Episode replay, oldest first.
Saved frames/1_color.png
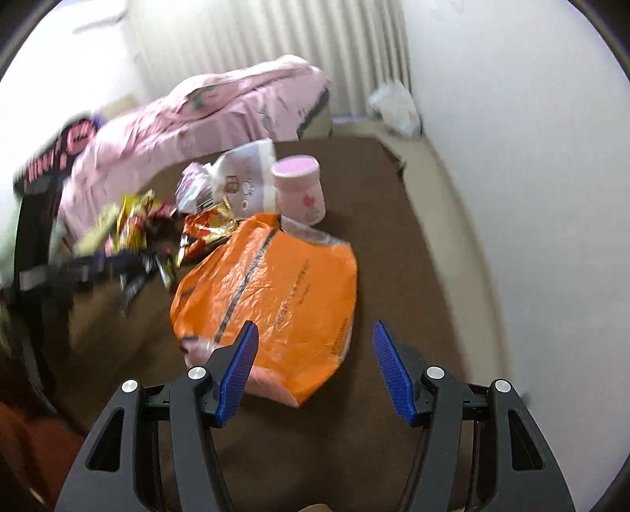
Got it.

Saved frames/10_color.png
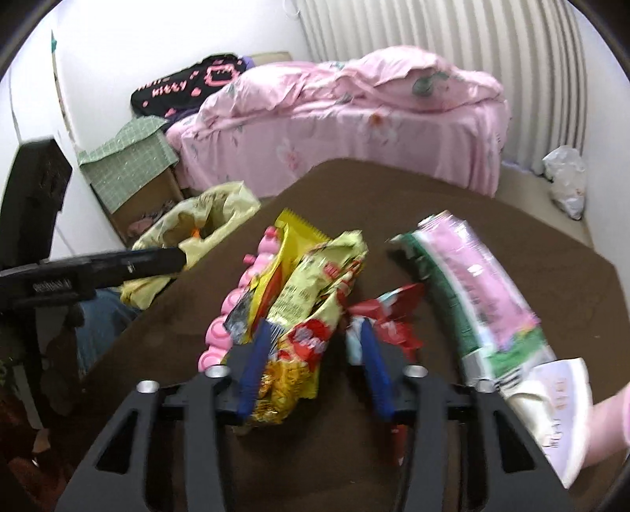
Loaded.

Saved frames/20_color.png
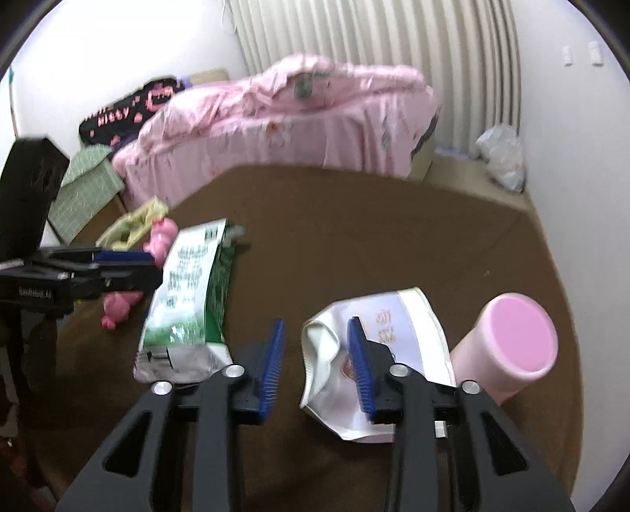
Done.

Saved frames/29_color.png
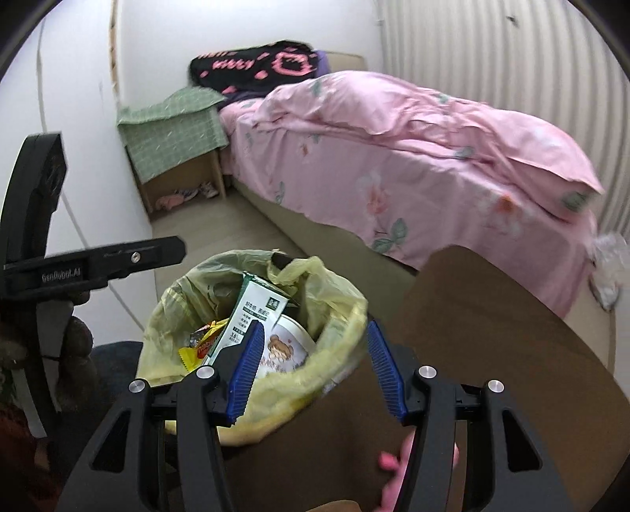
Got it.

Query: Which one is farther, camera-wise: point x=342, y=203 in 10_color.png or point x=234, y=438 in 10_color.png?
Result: Point x=342, y=203 in 10_color.png lies farther out.
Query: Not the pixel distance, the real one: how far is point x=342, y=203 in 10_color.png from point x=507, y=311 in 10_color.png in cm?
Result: Around 21.7 centimeters, point to point.
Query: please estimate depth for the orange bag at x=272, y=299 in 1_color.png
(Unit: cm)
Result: Roughly 15.5 centimeters from the viewpoint.
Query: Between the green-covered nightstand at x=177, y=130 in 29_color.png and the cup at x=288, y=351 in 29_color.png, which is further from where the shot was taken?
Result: The green-covered nightstand lies farther out.
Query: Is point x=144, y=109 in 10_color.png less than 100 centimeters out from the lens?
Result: No.
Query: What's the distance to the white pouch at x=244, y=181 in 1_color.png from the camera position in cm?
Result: Maybe 26.7 centimeters.
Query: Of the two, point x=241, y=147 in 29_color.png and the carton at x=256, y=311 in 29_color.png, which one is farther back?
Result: Point x=241, y=147 in 29_color.png is the more distant one.
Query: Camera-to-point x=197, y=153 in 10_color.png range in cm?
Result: Around 108.7 centimeters.
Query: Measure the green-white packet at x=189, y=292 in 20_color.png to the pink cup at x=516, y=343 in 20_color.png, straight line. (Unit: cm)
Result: Somewhere around 20.3 centimeters.
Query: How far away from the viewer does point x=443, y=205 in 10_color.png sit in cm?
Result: Looks like 26.3 centimeters.
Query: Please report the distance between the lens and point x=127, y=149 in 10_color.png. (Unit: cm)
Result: The camera is 106.3 centimeters from point x=127, y=149 in 10_color.png.
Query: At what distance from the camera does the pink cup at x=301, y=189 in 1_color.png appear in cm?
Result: Somewhere near 23.4 centimeters.
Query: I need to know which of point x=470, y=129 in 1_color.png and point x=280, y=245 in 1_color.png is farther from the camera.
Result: Point x=470, y=129 in 1_color.png, it's more distant.
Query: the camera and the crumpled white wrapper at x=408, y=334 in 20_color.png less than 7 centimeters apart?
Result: No.
